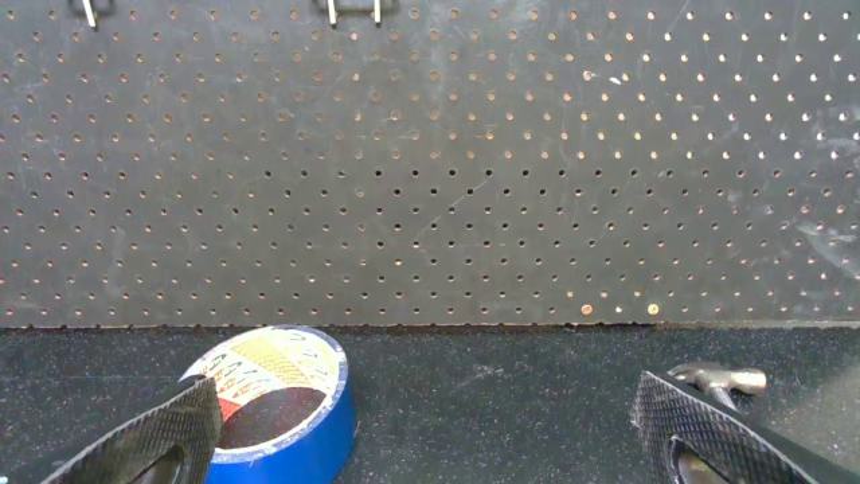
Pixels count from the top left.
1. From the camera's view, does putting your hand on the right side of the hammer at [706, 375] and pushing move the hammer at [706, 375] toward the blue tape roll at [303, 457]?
yes
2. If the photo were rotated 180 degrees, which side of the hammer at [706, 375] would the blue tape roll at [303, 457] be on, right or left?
right
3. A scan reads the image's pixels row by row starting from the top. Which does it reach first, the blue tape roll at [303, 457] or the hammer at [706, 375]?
the hammer
